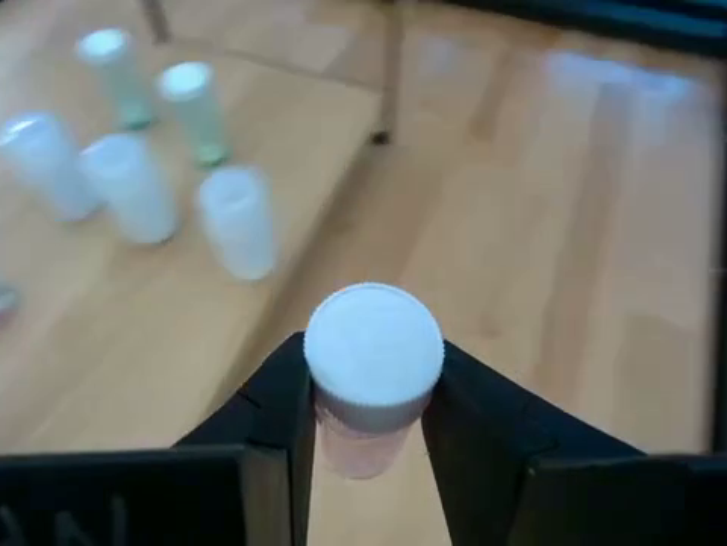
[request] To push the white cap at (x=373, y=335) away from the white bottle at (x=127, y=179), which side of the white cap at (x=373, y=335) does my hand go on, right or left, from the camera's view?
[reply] left
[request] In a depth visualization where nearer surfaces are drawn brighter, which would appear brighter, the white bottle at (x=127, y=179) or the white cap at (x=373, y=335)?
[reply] the white cap
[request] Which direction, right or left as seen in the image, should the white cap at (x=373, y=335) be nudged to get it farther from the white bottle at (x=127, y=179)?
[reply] right
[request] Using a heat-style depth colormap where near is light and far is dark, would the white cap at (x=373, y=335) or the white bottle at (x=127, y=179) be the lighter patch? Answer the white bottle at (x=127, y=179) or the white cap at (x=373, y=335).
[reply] the white cap
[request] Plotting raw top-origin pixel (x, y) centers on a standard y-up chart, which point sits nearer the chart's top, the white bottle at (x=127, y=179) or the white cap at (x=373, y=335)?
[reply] the white cap
